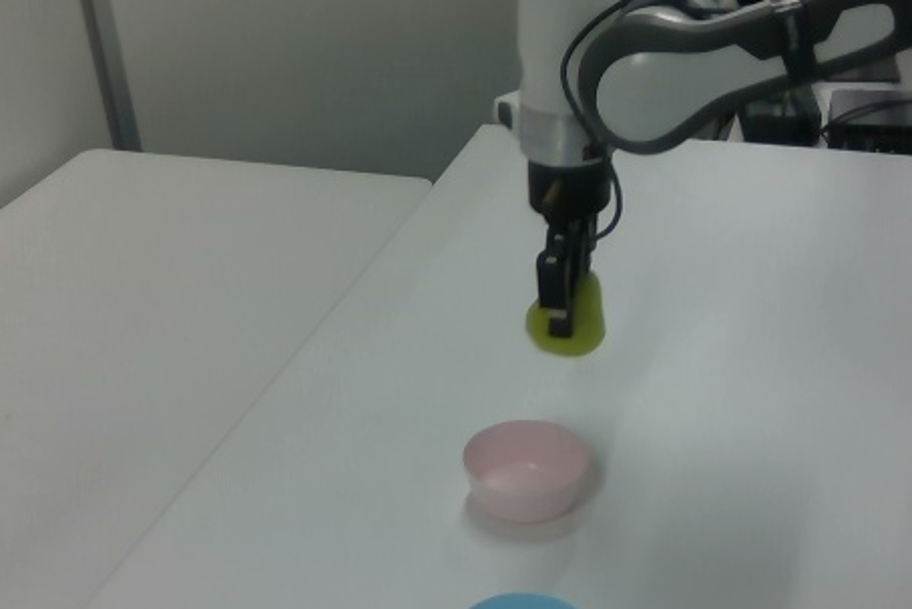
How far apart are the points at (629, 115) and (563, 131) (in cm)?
12.9
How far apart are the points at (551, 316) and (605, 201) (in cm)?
11.9
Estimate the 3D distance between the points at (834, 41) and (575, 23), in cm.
21.0
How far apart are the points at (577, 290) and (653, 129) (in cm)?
30.8
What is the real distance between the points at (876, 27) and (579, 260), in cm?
34.5
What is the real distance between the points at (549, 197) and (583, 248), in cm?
6.3
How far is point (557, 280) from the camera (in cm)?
108.5
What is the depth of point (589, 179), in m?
1.056
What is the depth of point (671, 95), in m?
0.879
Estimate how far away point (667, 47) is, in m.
0.870
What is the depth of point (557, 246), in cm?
108.7
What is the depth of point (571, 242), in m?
1.090
